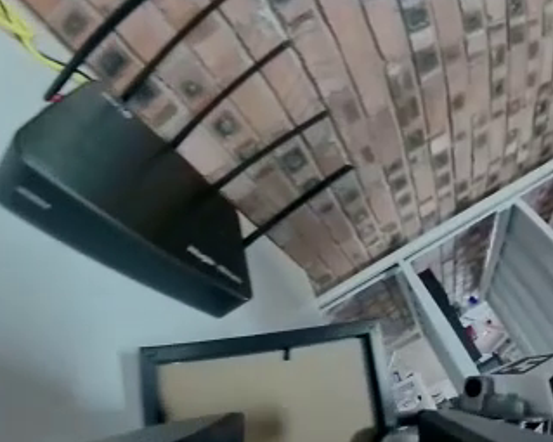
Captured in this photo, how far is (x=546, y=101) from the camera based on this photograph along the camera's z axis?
491 mm

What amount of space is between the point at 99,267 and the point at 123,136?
0.424 ft

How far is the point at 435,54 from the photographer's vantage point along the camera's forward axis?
1.374ft

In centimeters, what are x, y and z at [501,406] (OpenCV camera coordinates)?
(16.6, 13.2, 11.5)

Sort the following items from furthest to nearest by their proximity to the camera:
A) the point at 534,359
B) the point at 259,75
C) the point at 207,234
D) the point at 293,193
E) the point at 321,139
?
the point at 293,193 > the point at 321,139 > the point at 259,75 > the point at 207,234 > the point at 534,359

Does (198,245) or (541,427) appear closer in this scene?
(541,427)

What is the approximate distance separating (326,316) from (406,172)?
613 millimetres

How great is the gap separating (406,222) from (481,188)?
10.96 inches

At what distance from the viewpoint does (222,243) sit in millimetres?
302

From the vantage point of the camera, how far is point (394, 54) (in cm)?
41.6

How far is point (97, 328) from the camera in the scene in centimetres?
16.2

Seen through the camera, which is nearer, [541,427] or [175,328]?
[541,427]

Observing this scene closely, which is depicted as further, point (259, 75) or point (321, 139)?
point (321, 139)

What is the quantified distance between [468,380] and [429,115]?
1.728ft

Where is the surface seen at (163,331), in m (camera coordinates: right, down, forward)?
(-0.100, 0.090, 0.209)

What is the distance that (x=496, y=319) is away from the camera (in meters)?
1.082

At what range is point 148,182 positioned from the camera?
0.806ft

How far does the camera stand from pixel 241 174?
1.683 feet

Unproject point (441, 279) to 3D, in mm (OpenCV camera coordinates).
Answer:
(731, 238, 997)

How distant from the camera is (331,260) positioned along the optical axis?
736 millimetres

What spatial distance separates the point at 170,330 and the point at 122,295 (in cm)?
5.1

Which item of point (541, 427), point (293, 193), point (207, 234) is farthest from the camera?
point (293, 193)

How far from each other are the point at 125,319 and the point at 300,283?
1.585 ft
